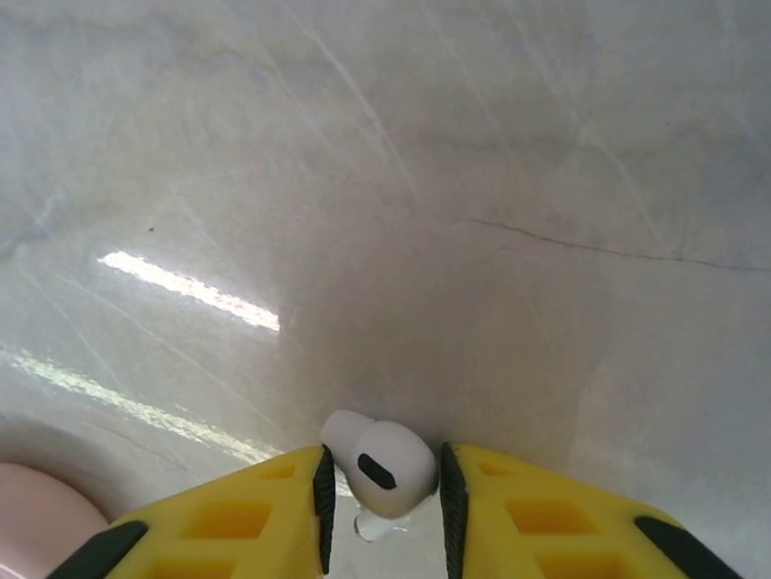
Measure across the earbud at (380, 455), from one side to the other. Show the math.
True size: about 1.9 cm
Edges: (365, 416), (404, 515)
Size in pixels = sqrt((404 - 365)^2 + (515 - 416)^2) = 106 px
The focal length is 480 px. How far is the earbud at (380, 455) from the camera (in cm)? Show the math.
Distance = focal length * true size / size in pixels = 480 * 1.9 / 106 = 8.6 cm
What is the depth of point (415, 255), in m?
0.076
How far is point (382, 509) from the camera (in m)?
0.087
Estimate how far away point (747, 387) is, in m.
0.077
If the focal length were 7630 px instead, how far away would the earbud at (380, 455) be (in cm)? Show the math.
Distance = focal length * true size / size in pixels = 7630 * 1.9 / 106 = 136.8 cm
